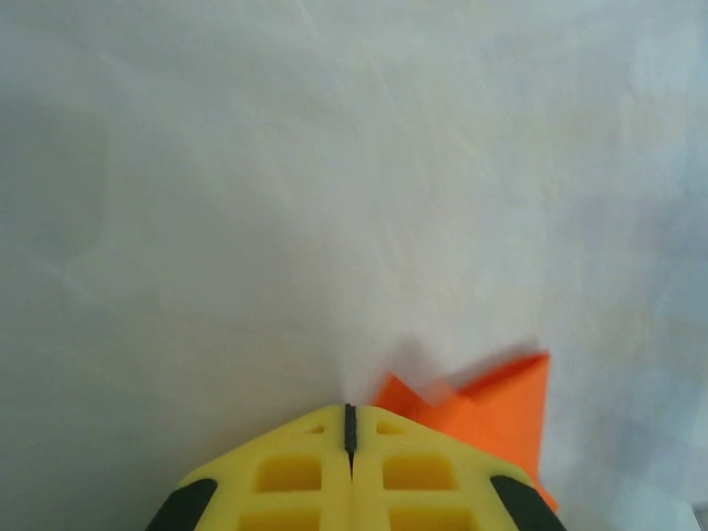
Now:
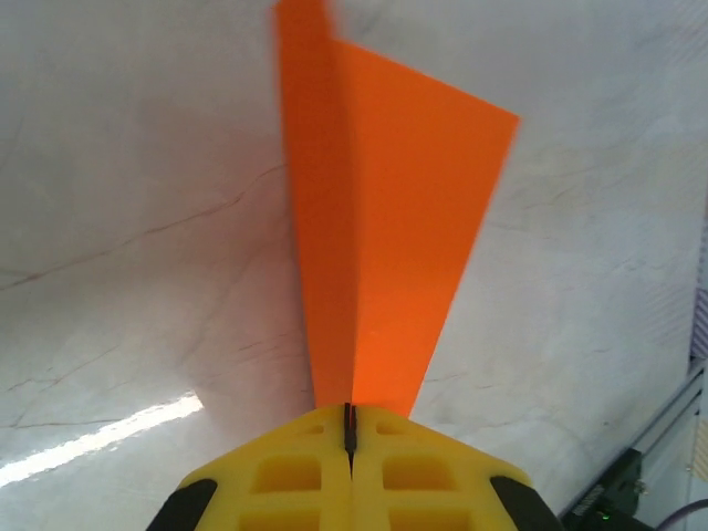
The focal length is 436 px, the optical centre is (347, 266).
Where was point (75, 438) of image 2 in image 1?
out of view
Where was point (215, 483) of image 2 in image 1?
on the gripper
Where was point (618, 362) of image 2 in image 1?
out of view
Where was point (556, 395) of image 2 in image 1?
out of view
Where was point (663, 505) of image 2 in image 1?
out of view
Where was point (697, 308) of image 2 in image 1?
out of view
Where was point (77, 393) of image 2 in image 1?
hidden
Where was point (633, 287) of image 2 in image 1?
out of view
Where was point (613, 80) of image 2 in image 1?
out of view
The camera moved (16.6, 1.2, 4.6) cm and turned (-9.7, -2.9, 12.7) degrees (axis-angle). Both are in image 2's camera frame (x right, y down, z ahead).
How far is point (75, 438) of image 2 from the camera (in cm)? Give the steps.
Match in image 1: out of view, so can't triangulate
Estimated depth ~ 12.2 cm
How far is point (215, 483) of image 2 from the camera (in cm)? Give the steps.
Match in image 1: it moves with the camera, so can't triangulate
Estimated depth ~ 6.2 cm
